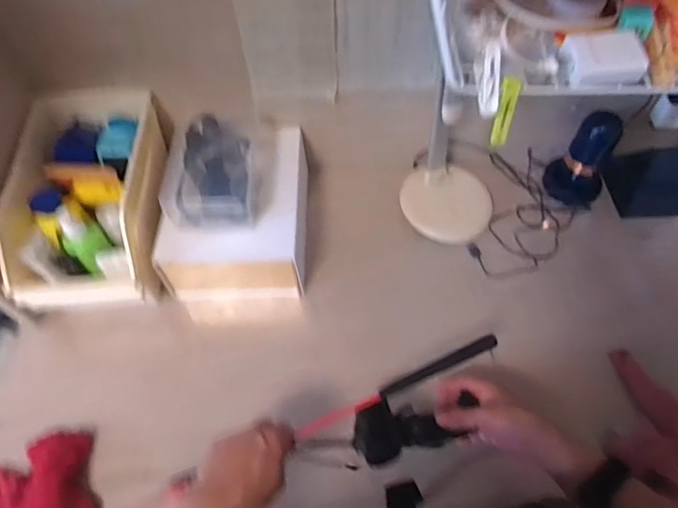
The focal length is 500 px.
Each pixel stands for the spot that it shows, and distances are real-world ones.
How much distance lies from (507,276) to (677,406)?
0.270 m

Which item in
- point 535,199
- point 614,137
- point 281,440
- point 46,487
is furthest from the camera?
point 535,199

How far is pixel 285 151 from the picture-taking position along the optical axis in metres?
0.744

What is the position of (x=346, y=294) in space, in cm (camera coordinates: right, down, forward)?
(1.1, 5.6, 70.2)

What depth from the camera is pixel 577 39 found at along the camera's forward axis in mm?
361

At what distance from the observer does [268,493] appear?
0.442 metres

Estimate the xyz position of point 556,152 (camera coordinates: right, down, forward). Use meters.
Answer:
(0.368, -0.171, 0.809)

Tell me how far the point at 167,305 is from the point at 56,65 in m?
0.356

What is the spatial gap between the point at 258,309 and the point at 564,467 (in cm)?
44.0

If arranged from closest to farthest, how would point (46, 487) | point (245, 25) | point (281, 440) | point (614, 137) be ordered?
point (281, 440) → point (46, 487) → point (245, 25) → point (614, 137)

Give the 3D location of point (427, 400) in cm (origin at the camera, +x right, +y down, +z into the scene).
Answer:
(10.9, 17.9, 61.2)

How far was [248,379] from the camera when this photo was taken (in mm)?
696

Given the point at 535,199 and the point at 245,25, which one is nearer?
the point at 245,25

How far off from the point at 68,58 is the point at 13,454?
1.654 ft

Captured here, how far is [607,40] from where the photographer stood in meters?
0.359

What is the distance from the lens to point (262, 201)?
704mm

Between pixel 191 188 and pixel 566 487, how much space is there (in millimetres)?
567

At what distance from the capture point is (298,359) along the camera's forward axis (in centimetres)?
70.2

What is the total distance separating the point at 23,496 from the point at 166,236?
32.0cm

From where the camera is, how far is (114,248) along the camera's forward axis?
0.656 metres

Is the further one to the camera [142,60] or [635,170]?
[635,170]

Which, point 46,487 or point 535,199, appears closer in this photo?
point 46,487

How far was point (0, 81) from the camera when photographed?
0.642m
